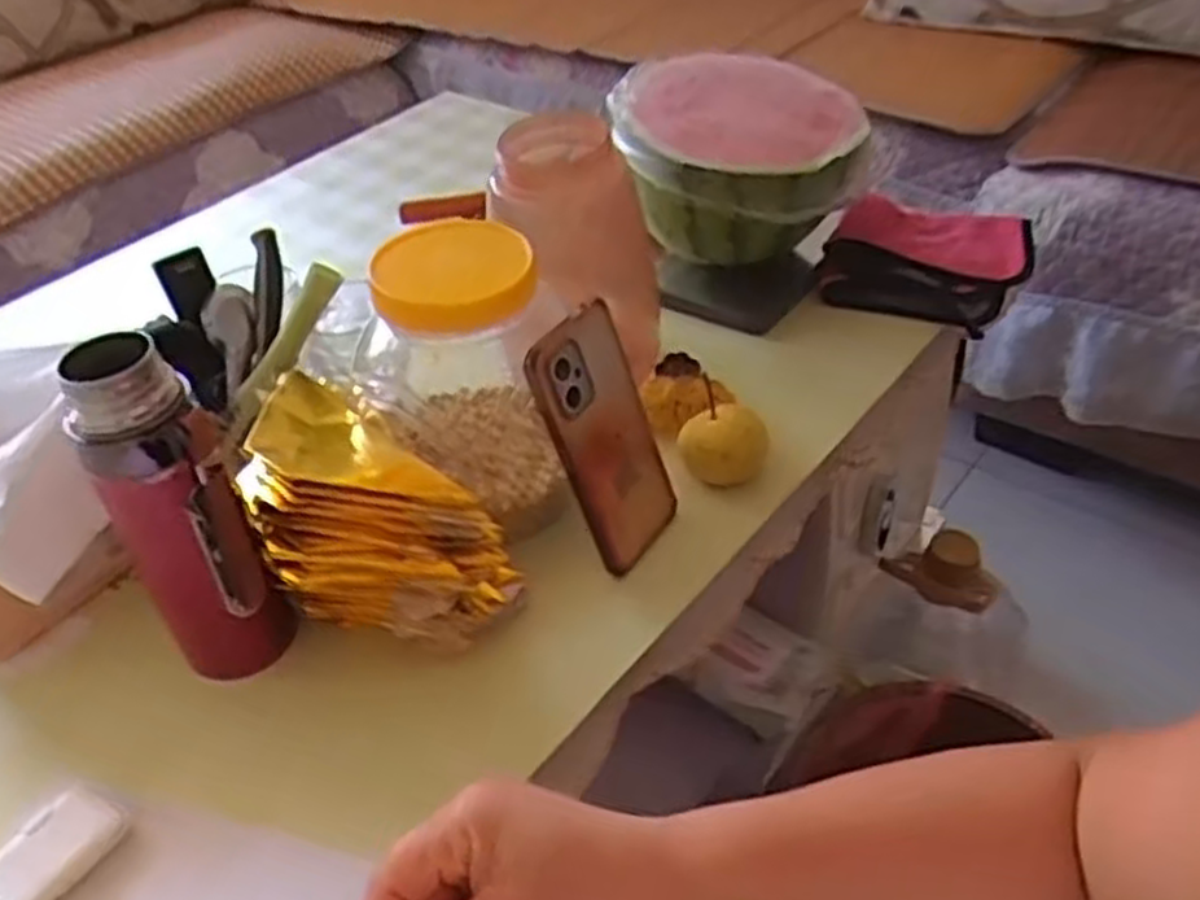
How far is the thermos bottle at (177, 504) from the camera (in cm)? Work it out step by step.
Edges: (98, 337), (265, 669)
Real size parallel to the image plane: about 20.5 cm
Size in the image = sqrt((265 - 98)^2 + (669 - 337)^2) = 372 px
Focal length: about 1000 px
Depth = focal length * real size / size in the image = 1000 * 20.5 / 372 = 55.1 cm
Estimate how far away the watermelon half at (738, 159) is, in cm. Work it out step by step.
Edges: (610, 134), (872, 134)
Real size parallel to the image plane: about 21.8 cm
Size in the image = 872 - 610 = 262 px
Depth = focal length * real size / size in the image = 1000 * 21.8 / 262 = 83.2 cm
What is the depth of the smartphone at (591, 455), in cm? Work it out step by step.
Edges: (558, 322), (644, 554)
Real size parallel to the image plane: about 15.2 cm
Size in the image = sqrt((644 - 558)^2 + (554 - 322)^2) = 247 px
Depth = focal length * real size / size in the image = 1000 * 15.2 / 247 = 61.5 cm
